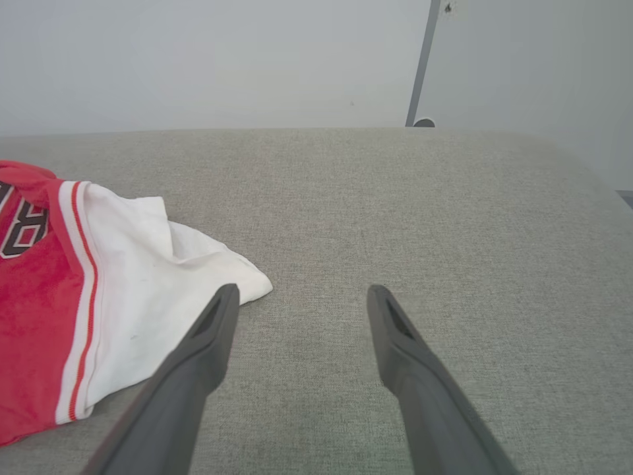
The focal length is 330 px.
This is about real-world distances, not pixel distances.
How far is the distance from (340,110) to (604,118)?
1.776 feet

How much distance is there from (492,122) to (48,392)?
2.581ft

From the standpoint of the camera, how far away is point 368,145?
0.362 meters

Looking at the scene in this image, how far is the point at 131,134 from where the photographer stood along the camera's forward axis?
384mm

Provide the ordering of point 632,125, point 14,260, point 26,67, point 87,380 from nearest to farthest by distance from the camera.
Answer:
point 87,380
point 14,260
point 26,67
point 632,125

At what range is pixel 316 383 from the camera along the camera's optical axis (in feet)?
0.610

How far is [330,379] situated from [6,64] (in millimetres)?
695

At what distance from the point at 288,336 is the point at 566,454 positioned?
16.0 cm

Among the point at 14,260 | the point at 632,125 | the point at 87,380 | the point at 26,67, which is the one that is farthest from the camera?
the point at 632,125

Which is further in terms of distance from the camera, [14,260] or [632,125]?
[632,125]

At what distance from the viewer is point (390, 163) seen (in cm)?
33.8

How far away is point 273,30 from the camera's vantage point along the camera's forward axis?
483 mm

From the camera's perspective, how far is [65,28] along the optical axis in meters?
0.456

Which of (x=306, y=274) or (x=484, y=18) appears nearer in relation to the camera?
(x=306, y=274)

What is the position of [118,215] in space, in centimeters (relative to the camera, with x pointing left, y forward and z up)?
(13.5, 21.4, 1.5)

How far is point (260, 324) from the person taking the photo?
0.206 m

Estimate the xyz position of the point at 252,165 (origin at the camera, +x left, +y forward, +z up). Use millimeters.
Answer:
(64, 325, 72)

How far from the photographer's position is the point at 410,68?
1.743 feet

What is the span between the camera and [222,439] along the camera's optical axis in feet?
0.546

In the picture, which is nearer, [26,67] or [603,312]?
[603,312]

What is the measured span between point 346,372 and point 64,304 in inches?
7.37

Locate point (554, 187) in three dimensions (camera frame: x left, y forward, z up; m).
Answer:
(-0.234, 0.327, 0.049)

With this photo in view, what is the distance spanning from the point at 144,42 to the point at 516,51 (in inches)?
24.73
